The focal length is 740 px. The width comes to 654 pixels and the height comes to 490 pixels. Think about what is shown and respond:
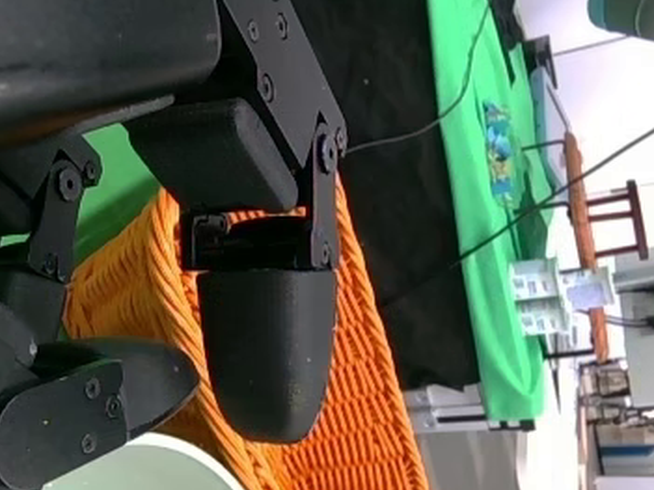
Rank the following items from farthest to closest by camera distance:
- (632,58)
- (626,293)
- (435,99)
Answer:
(632,58), (626,293), (435,99)

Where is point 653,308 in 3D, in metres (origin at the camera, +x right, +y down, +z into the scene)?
(0.610, 0.122, 1.453)

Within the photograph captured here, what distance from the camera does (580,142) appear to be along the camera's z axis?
200.2cm

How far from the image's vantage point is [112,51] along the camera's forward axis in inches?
3.03

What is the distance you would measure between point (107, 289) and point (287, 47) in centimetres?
18.7

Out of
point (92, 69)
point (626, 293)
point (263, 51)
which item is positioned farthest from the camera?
point (626, 293)

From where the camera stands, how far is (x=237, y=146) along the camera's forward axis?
117mm

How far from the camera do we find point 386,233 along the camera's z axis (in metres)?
0.944

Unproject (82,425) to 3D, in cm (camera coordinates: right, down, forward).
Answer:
(-3.6, 2.6, 10.2)

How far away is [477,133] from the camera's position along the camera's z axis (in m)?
0.916

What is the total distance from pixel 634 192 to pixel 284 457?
0.894 metres

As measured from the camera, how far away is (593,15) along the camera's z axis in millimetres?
1458

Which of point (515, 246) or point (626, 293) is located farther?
point (626, 293)

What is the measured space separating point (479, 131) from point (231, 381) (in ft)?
2.755

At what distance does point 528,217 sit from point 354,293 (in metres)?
0.713

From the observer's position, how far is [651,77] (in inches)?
73.80

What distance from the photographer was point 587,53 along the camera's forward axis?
6.167 feet

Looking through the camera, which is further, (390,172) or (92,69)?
(390,172)

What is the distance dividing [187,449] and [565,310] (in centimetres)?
83.9

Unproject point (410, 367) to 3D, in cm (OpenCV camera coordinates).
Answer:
(11.3, 17.1, 102.9)

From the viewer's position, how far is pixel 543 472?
4.111 feet

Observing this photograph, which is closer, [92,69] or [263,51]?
[92,69]
